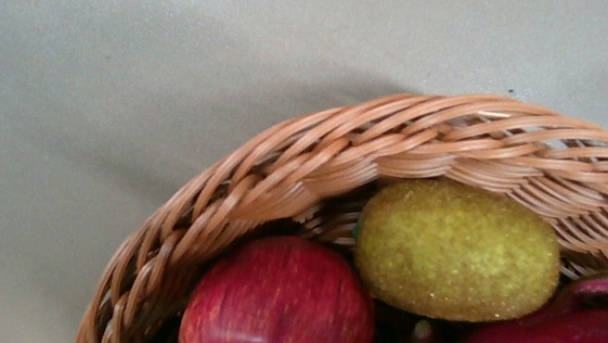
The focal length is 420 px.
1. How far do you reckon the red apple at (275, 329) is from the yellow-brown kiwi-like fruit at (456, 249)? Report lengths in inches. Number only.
2.3
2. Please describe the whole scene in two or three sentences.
A woven wicker basket sits on a plain grey surface, with only part of it in view. Inside are a red apple, a fuzzy yellow-brown fruit that looks like a kiwi, and part of a dark red item at the lower right. The basket casts a soft shadow on the surface behind it.
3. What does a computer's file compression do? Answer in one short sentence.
It encodes data so that a file takes up less storage space.
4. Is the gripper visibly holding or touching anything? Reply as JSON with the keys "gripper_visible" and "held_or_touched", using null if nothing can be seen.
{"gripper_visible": false, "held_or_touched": null}
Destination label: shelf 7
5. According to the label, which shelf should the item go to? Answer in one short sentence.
It should go to shelf 7.
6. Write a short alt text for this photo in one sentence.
A wicker basket on a grey surface holding a red apple, a kiwi-like fruit and another dark red item.
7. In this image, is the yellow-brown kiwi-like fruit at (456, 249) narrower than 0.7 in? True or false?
False
